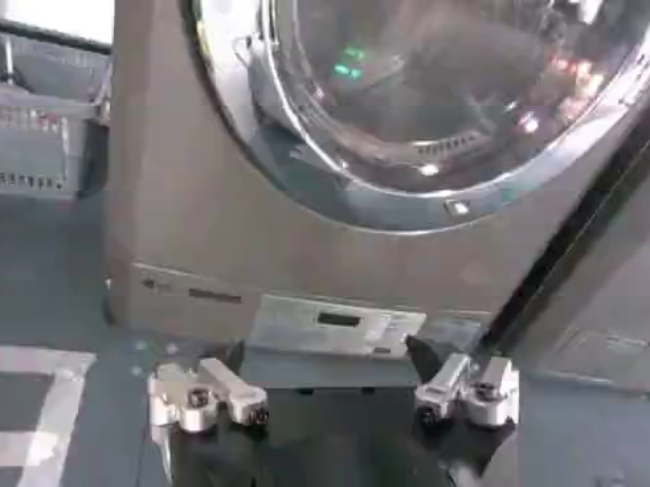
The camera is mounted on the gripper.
point column 261, row 256 distance to camera (millimeters):
610
point column 372, row 309 depth (from camera) (millimeters):
711
Distance (point column 499, row 56, point column 261, row 256) (millimeters):
400
point column 552, row 121 z-depth (millimeters):
583
depth of point column 531, row 53 (millimeters):
549
point column 338, row 106 camera depth (millimeters):
543
